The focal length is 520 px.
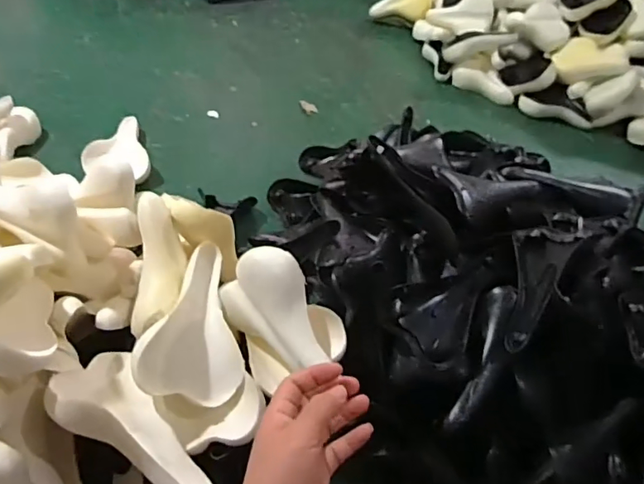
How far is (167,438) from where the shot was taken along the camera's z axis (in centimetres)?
72.8

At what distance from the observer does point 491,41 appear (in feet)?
5.740

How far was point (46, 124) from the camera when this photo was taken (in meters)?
1.376

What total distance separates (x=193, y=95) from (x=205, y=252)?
2.894ft

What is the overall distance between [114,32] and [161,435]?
1.502 metres

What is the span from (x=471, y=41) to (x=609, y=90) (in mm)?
497

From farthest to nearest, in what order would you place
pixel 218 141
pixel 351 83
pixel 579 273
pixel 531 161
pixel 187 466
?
pixel 351 83, pixel 218 141, pixel 531 161, pixel 579 273, pixel 187 466

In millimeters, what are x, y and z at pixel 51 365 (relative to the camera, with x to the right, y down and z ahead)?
(-346, 158, 654)

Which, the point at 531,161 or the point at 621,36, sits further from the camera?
the point at 621,36

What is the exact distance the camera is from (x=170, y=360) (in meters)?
0.754

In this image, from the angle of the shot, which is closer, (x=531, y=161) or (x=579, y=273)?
(x=579, y=273)

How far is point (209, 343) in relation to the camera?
0.799m

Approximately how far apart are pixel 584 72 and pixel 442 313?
1421 mm

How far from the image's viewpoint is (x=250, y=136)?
145.3 centimetres

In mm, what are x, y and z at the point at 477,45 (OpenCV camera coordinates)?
(529, -671, 1802)

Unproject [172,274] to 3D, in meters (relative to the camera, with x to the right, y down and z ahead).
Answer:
(-0.241, 0.053, 0.832)

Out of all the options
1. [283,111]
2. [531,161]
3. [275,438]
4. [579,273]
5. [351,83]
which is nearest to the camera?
[275,438]

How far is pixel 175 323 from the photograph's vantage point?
76.6 cm

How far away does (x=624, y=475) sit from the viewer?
0.742m

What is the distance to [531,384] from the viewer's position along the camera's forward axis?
788 millimetres

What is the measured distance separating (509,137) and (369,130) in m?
0.443

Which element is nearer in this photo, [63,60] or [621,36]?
[63,60]

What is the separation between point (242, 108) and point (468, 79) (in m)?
0.794
